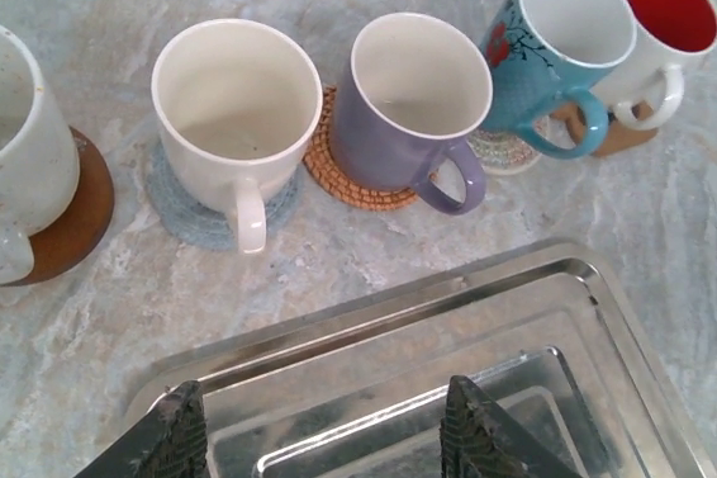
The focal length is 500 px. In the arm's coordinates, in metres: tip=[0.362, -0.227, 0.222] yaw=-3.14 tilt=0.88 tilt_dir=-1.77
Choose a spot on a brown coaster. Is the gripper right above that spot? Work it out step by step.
Brown coaster: at (72, 213)
Spot straight below the gripper: (242, 422)
Error right in the picture: about -0.109 m
Error up in the picture: about 0.117 m
Picture right, in the arm's axes = (cos(yaw), sin(yaw)) = (cos(-3.14), sin(-3.14)) = (-1.000, -0.002)
Picture up, in the arm's axes = (-sin(yaw), cos(yaw)) = (0.002, -1.000)
Move = error right * picture right + error up * picture up = -0.109 * (-1.000, -0.002) + 0.117 * (0.002, -1.000) = (0.109, -0.117) m
Goal = tip + move = (0.362, -0.227) + (0.109, -0.117) = (0.471, -0.344) m
Length of the move = sqrt(0.109^2 + (-0.117)^2) = 0.160 m
Lined up (within 0.02 m)? 0.160 >= 0.02, so no
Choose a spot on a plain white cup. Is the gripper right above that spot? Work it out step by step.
Plain white cup: at (237, 112)
Spot straight below the gripper: (242, 422)
Error right in the picture: about -0.015 m
Error up in the picture: about 0.184 m
Picture right, in the arm's axes = (cos(yaw), sin(yaw)) = (cos(-3.14), sin(-3.14)) = (-1.000, -0.002)
Picture up, in the arm's axes = (-sin(yaw), cos(yaw)) = (0.002, -1.000)
Move = error right * picture right + error up * picture up = -0.015 * (-1.000, -0.002) + 0.184 * (0.002, -1.000) = (0.015, -0.184) m
Goal = tip + move = (0.362, -0.227) + (0.015, -0.184) = (0.377, -0.411) m
Length of the move = sqrt(0.015^2 + (-0.184)^2) = 0.185 m
Lined up (within 0.02 m)? 0.185 >= 0.02, so no
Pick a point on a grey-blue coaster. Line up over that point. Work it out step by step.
Grey-blue coaster: at (181, 206)
Spot straight below the gripper: (242, 422)
Error right in the picture: about -0.046 m
Error up in the picture: about 0.130 m
Picture right, in the arm's axes = (cos(yaw), sin(yaw)) = (cos(-3.14), sin(-3.14)) = (-1.000, -0.002)
Picture up, in the arm's axes = (-sin(yaw), cos(yaw)) = (0.002, -1.000)
Move = error right * picture right + error up * picture up = -0.046 * (-1.000, -0.002) + 0.130 * (0.002, -1.000) = (0.046, -0.130) m
Goal = tip + move = (0.362, -0.227) + (0.046, -0.130) = (0.408, -0.357) m
Length of the move = sqrt(0.046^2 + (-0.130)^2) = 0.138 m
Already lined up (within 0.02 m)? 0.138 >= 0.02, so no
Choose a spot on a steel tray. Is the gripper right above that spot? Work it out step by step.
Steel tray: at (522, 310)
Spot straight below the gripper: (242, 422)
Error right in the picture: about 0.191 m
Error up in the picture: about 0.073 m
Picture right, in the arm's axes = (cos(yaw), sin(yaw)) = (cos(-3.14), sin(-3.14)) = (-1.000, -0.002)
Picture up, in the arm's axes = (-sin(yaw), cos(yaw)) = (0.002, -1.000)
Move = error right * picture right + error up * picture up = 0.191 * (-1.000, -0.002) + 0.073 * (0.002, -1.000) = (-0.191, -0.073) m
Goal = tip + move = (0.362, -0.227) + (-0.191, -0.073) = (0.171, -0.300) m
Length of the move = sqrt((-0.191)^2 + (-0.073)^2) = 0.204 m
Lined up (within 0.02 m)? 0.204 >= 0.02, so no
